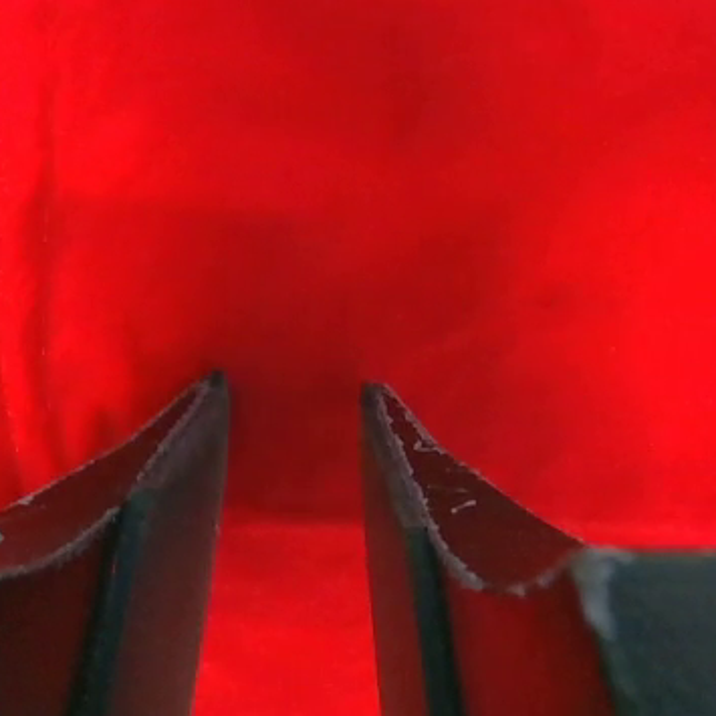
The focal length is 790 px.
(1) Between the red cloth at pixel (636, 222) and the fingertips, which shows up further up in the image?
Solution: the red cloth at pixel (636, 222)
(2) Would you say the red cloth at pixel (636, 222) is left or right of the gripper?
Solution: right
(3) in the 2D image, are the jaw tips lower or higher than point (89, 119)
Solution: lower
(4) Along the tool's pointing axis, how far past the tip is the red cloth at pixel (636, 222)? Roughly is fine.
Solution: 1 in
